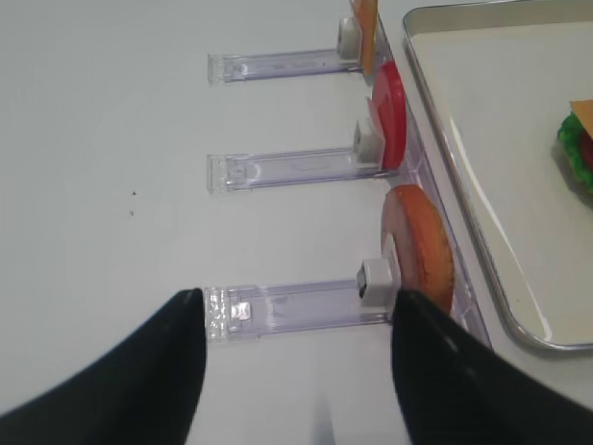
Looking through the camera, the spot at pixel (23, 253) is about 365 mm away.
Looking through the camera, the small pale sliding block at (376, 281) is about 296 mm away.
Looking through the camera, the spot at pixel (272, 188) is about 391 mm away.
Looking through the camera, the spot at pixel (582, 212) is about 369 mm away.
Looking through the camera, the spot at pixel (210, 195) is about 389 mm away.
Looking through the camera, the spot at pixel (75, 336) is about 328 mm away.
